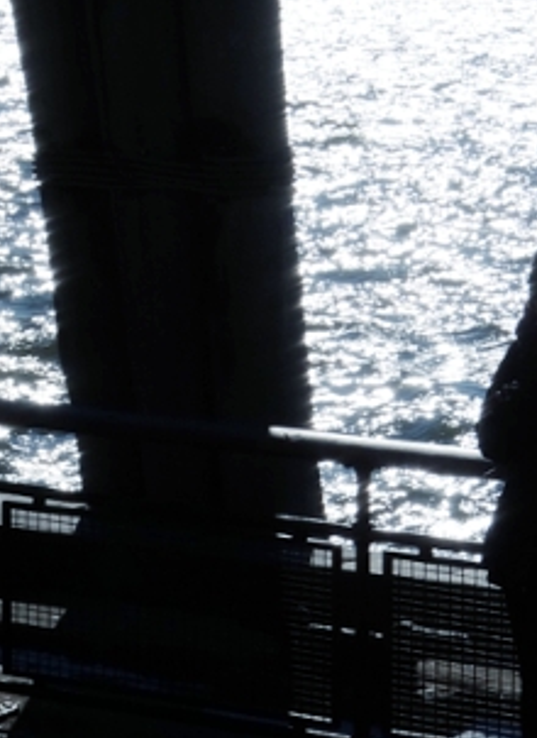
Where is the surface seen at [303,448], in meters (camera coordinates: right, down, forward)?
(0.10, 0.22, 7.58)

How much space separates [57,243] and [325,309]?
102ft

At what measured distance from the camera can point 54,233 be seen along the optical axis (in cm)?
924

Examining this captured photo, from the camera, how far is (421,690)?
25.0 feet

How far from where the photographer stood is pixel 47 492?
816cm

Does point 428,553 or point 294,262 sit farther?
point 294,262

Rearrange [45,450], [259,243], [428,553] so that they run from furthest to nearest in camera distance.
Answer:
[45,450] > [259,243] > [428,553]

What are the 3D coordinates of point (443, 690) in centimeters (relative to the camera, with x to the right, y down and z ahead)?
(49, 90, 760)

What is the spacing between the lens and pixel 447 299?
136 ft

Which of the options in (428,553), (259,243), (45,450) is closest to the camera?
(428,553)

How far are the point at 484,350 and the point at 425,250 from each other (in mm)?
11603

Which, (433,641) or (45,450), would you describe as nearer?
(433,641)

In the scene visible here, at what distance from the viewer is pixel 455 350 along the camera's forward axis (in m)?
36.0

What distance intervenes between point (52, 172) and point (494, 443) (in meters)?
2.78

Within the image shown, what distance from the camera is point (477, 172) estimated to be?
62.1 m

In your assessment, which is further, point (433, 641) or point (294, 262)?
point (294, 262)

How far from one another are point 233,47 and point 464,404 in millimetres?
22835

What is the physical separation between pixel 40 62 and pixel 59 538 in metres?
1.78

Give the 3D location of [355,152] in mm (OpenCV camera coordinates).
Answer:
(2104, -5235, 65942)

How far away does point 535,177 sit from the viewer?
60.9m

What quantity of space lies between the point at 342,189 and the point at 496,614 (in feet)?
167

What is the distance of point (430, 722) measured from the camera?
25.0 feet

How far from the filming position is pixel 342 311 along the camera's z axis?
39947 millimetres
